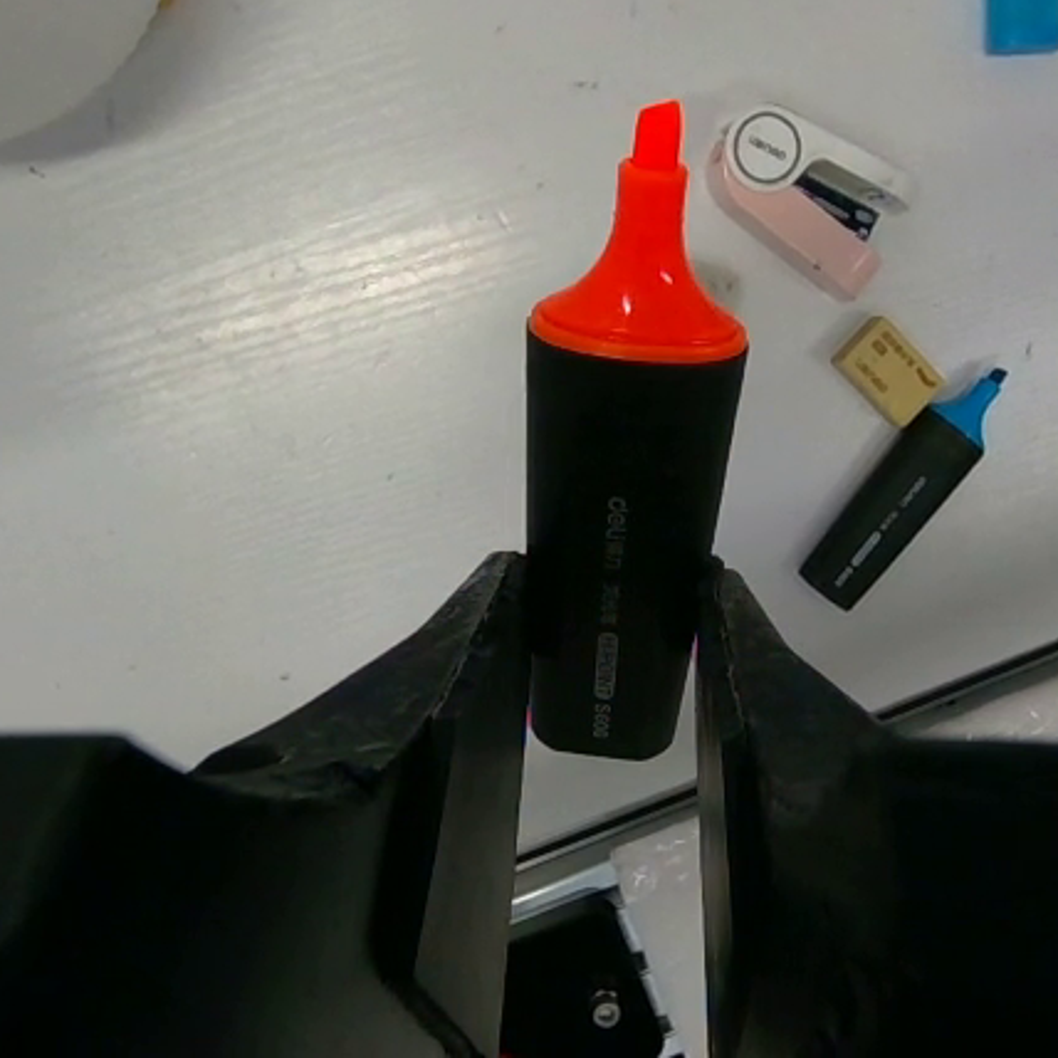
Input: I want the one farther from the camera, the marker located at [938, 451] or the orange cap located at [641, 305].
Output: The marker.
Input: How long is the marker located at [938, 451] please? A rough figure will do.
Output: Approx. 10 centimeters.
